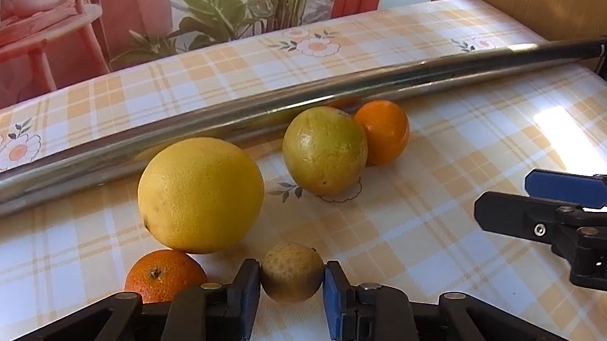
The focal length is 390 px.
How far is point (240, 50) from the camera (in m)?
0.341
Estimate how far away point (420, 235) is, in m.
0.204
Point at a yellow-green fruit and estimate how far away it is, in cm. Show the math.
Position in the image: (323, 145)
Edges: (286, 131), (362, 169)
Span in pixels = √((362 − 286)² + (169 − 131)²) = 85 px
True span ≈ 4.5 cm
Depth = focal length × true span / span in pixels = 390 × 4.5 / 85 = 20.6 cm
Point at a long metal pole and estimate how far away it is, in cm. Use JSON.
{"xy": [107, 159], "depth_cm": 20.6}
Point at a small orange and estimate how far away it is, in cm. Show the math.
Position in the image: (383, 119)
Edges: (375, 100), (393, 160)
Span in pixels = √((393 − 375)² + (160 − 100)²) = 63 px
True span ≈ 3.8 cm
Depth = focal length × true span / span in pixels = 390 × 3.8 / 63 = 23.5 cm
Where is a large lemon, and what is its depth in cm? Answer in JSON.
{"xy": [202, 189], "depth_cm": 16.2}
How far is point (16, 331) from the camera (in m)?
0.150
